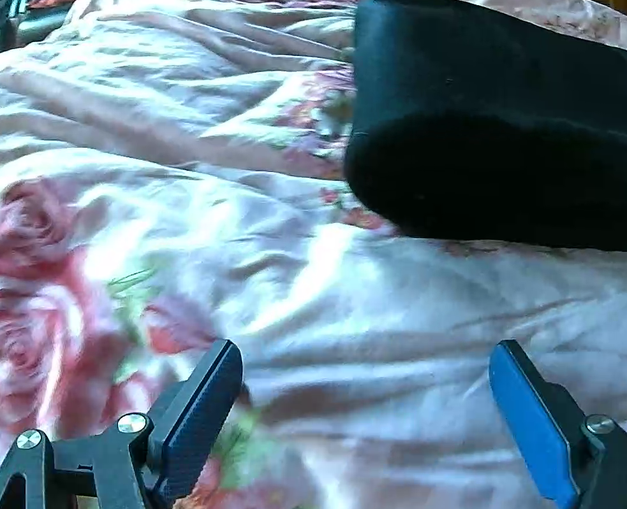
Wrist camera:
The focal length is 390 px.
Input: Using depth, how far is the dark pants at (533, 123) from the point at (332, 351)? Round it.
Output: 12 cm
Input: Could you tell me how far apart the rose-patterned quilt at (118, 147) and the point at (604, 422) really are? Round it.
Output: 26 cm
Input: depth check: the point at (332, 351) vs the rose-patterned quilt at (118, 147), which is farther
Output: The rose-patterned quilt at (118, 147)
